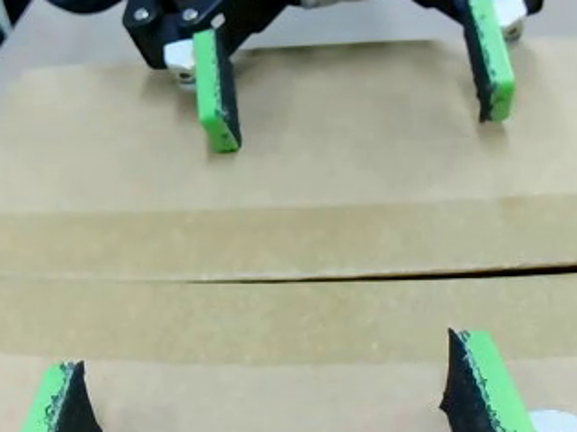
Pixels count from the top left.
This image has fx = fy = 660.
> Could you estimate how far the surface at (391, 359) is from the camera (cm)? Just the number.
15.5
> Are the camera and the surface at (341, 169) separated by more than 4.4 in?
yep
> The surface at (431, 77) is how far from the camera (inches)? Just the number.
9.5
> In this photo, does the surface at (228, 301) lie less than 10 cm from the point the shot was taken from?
nope
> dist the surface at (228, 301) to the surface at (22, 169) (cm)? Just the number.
9.9
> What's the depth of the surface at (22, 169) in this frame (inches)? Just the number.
8.7
